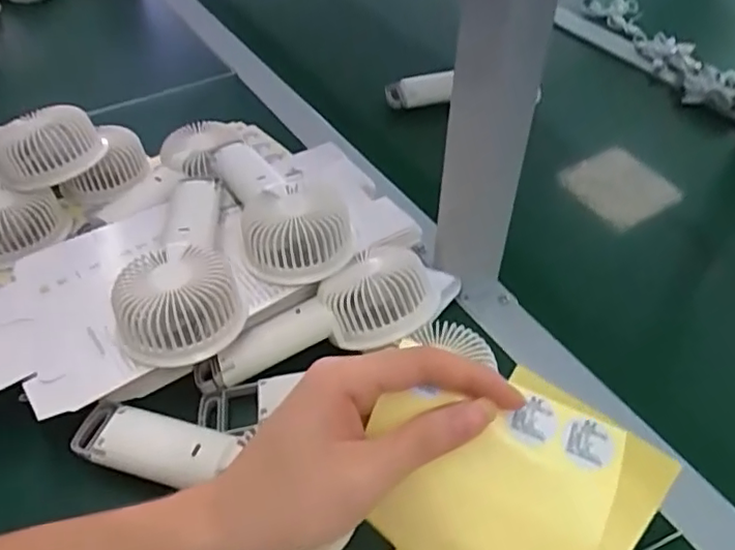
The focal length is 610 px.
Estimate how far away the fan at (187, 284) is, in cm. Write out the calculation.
Edge pixels: (183, 180), (183, 366)
Actual span ≈ 13.8 cm
Span in pixels = 366 - 180 = 186 px
Depth = focal length * actual span / span in pixels = 610 * 13.8 / 186 = 45.3 cm
